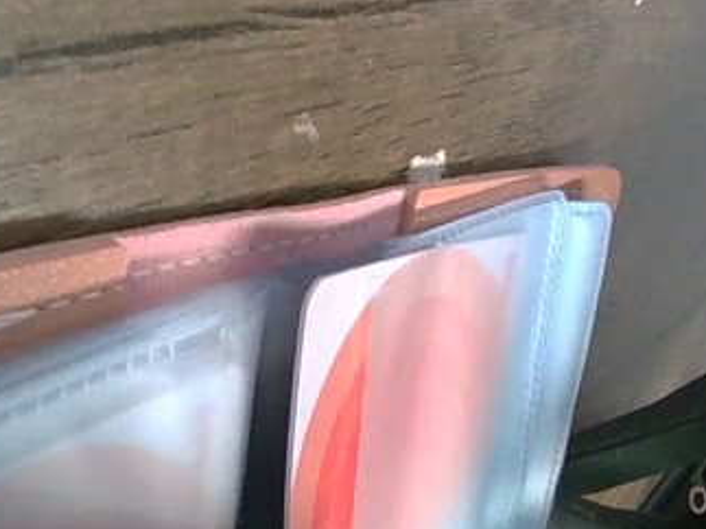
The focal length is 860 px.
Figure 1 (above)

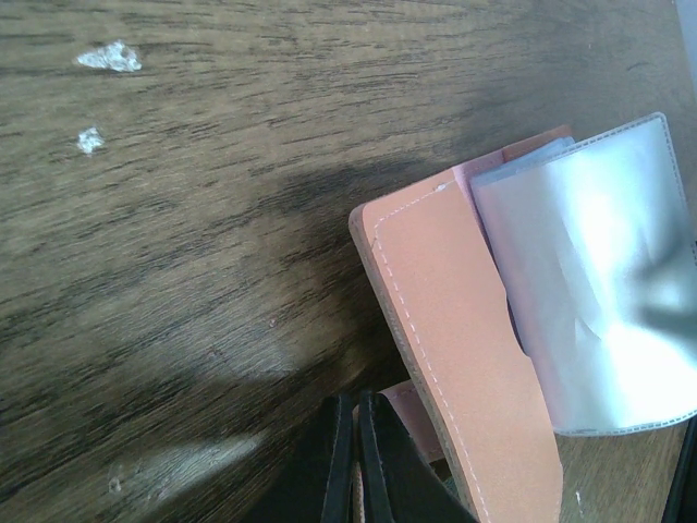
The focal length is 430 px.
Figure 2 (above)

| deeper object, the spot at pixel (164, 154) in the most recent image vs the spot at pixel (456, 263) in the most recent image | The spot at pixel (456, 263) in the most recent image. |
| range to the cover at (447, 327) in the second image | 9.7 centimeters. |
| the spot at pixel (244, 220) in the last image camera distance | 8.9 centimeters. |
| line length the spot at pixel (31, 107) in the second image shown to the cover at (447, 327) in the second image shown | 8.8 centimeters. |
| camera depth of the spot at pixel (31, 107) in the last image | 6.7 centimeters. |
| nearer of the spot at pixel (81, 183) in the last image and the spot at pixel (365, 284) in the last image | The spot at pixel (81, 183) in the last image. |
